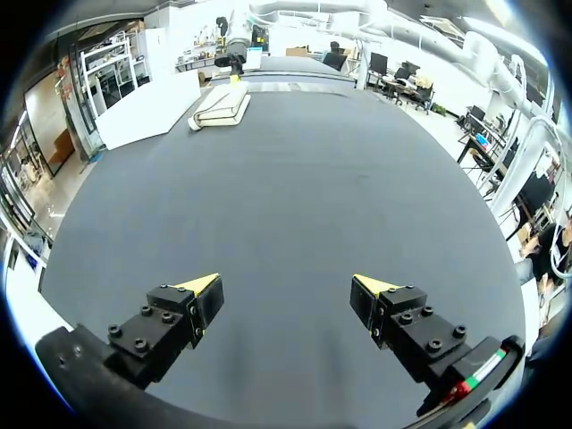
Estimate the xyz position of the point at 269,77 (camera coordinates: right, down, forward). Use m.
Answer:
(-0.108, -0.902, 1.021)

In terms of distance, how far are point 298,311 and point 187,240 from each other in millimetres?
191

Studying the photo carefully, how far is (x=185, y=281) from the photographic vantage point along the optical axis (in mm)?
222

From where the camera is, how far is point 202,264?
0.24m

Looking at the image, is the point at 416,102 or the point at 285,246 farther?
the point at 416,102

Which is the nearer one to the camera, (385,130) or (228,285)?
(228,285)

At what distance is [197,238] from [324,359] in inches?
9.55

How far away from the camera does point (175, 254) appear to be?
244 millimetres

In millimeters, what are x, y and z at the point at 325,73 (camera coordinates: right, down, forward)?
(310, -1077, 1150)

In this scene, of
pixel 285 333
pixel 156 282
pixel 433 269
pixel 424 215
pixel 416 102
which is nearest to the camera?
pixel 285 333

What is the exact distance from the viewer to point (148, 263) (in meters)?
0.23

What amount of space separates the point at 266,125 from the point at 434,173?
19.54 inches

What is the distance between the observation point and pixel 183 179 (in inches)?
13.62

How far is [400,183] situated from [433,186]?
0.11 meters

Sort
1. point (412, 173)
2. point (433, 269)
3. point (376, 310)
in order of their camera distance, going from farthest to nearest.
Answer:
1. point (412, 173)
2. point (433, 269)
3. point (376, 310)

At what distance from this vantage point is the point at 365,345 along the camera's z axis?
0.578ft

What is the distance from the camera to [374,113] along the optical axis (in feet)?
2.04

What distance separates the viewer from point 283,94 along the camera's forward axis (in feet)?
2.29

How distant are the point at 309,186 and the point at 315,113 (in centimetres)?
36.5

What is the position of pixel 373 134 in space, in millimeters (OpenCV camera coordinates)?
(263, -237, 492)

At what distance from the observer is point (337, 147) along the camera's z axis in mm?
429

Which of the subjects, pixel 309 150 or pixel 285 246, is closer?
pixel 285 246

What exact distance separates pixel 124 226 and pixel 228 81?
46.37 inches
